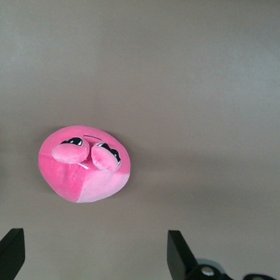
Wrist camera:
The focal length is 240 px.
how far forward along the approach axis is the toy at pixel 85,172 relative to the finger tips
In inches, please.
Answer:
~10.4 in.
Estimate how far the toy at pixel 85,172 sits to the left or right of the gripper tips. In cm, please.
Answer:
3.8 cm left.
